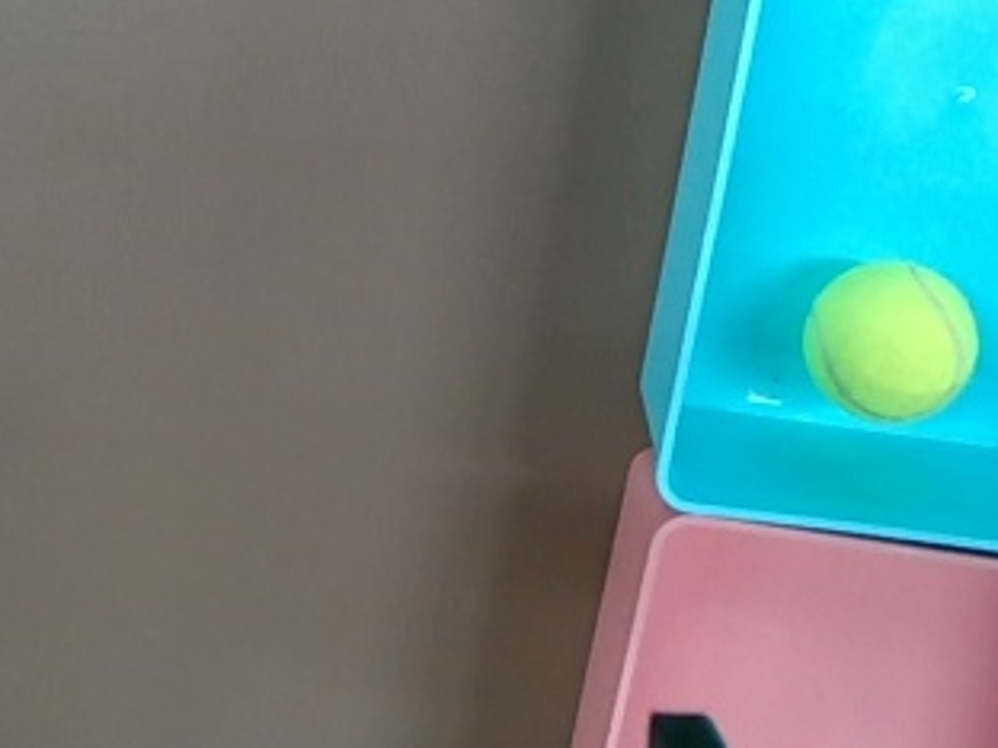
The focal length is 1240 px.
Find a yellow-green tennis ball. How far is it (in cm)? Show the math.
Pixel: (890, 340)
Edges: (890, 263), (890, 420)
Apparent size = 420 - 263 = 157 px
Actual size: about 6.3 cm
Distance = focal length * actual size / apparent size = 1240 * 6.3 / 157 = 49.8 cm
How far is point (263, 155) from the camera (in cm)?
53.6
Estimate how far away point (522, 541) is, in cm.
57.2
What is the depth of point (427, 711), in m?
0.593
